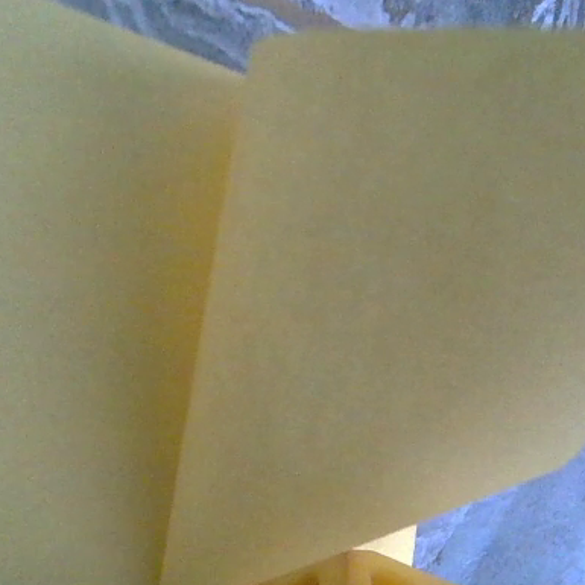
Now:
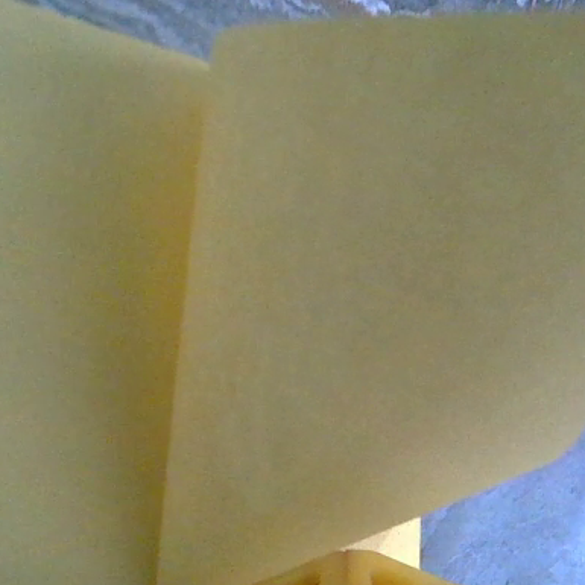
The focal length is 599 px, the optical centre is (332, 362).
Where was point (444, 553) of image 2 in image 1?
[458, 558]
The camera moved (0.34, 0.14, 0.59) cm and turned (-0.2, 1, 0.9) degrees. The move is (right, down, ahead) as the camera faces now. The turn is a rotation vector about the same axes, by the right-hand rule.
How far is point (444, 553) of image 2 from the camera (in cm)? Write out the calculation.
In image 1: (458, 558)
Lens distortion: small
Corrected for the turn = (458, 558) rotated by (0.2, -1, -0.9) degrees = (450, 553)
Shift in x = 450 - 444 = 6 px, too small to triangulate
Depth by eye: about 14.4 cm
